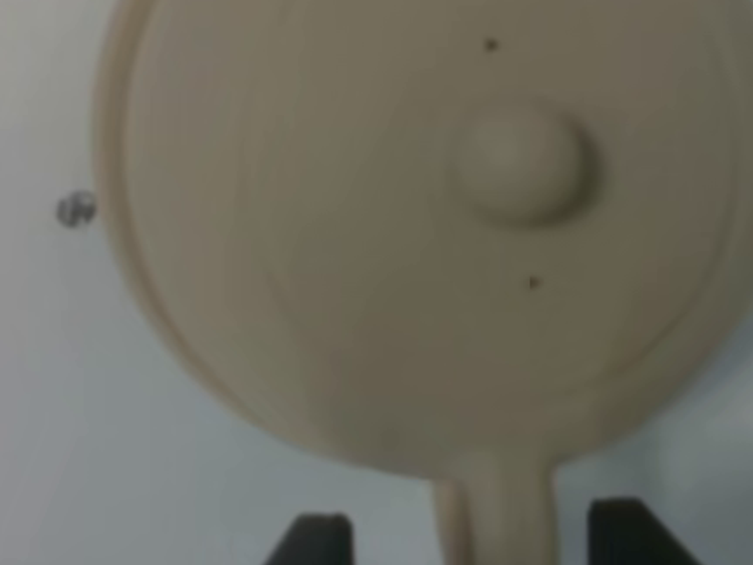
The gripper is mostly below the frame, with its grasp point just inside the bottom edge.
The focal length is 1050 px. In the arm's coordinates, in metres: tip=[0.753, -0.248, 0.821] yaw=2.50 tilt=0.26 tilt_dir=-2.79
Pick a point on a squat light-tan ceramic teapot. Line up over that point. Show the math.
Squat light-tan ceramic teapot: pixel (516, 136)
Where the gripper would land: (389, 406)
Error right in the image: about 0.017 m
Error up in the image: about 0.047 m
Image right, in the arm's axes = (cos(yaw), sin(yaw)) = (cos(2.50), sin(2.50)) = (-0.801, 0.598)
Image up, in the arm's axes = (-sin(yaw), cos(yaw)) = (-0.598, -0.801)
Move = error right * image right + error up * image up = 0.017 * (-0.801, 0.598) + 0.047 * (-0.598, -0.801) = (-0.042, -0.027) m
New position = tip + move = (0.753, -0.248) + (-0.042, -0.027) = (0.711, -0.275) m
Length of the move = sqrt((-0.042)^2 + (-0.027)^2) = 0.050 m
Already lined up (within 0.02 m)? 0.050 >= 0.02, so no
